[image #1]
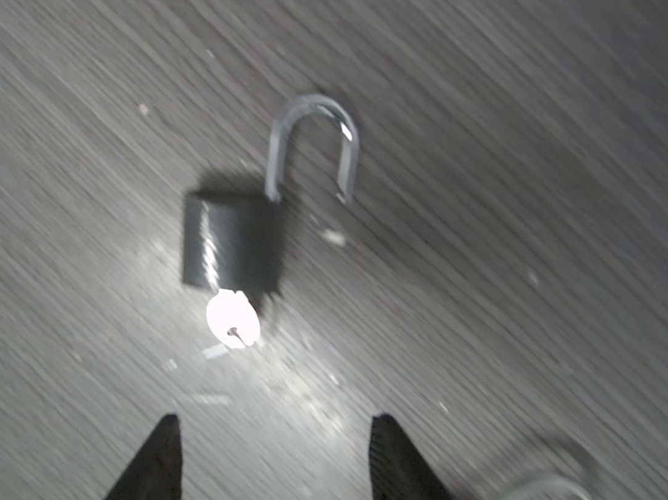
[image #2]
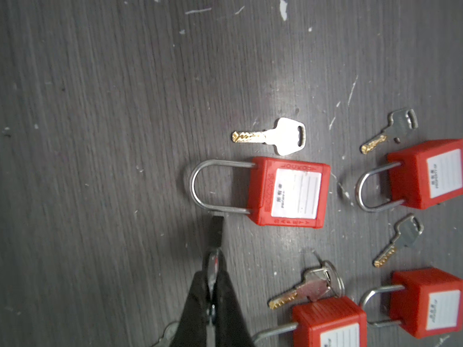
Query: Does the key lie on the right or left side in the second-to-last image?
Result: Left.
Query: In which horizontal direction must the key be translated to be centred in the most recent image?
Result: Left.
